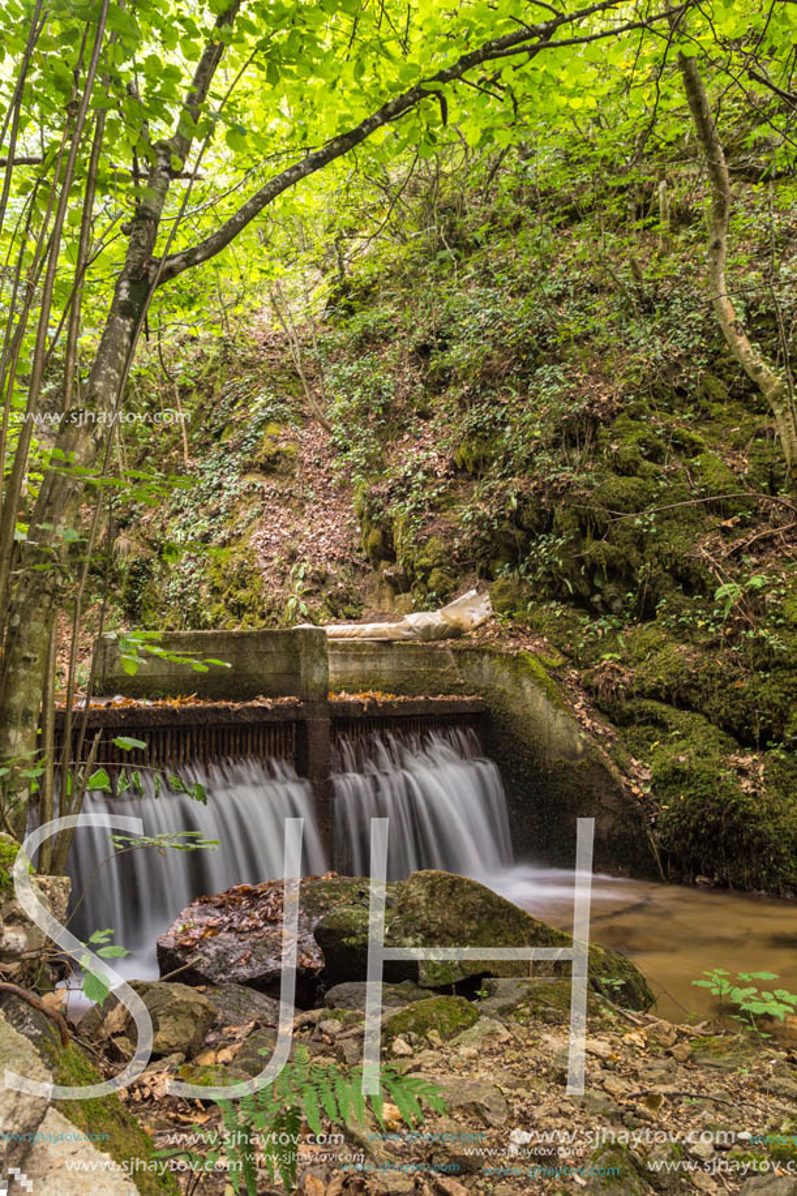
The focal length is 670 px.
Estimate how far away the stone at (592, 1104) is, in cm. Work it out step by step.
Endpoints: (568, 1100), (620, 1108)
Physical size ≈ 18.1 cm
Size in pixels = sqrt((620 - 568)^2 + (1108 - 1100)^2) = 53 px
Depth = focal length * physical size / size in pixels = 670 * 18.1 / 53 = 228.8 cm
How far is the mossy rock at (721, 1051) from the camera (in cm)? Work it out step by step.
Endpoints: (692, 1056), (759, 1051)
Physical size ≈ 29.5 cm
Size in pixels = sqrt((759 - 692)^2 + (1056 - 1051)^2) = 67 px
Depth = focal length * physical size / size in pixels = 670 * 29.5 / 67 = 295.0 cm
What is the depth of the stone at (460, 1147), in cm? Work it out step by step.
Endpoints: (429, 1155), (485, 1155)
Physical size ≈ 17.0 cm
Size in pixels = 485 - 429 = 56 px
Depth = focal length * physical size / size in pixels = 670 * 17.0 / 56 = 203.4 cm
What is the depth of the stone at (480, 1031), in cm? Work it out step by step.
Endpoints: (449, 1044), (506, 1026)
Physical size ≈ 26.0 cm
Size in pixels = sqrt((506 - 449)^2 + (1044 - 1026)^2) = 60 px
Depth = focal length * physical size / size in pixels = 670 * 26.0 / 60 = 290.3 cm
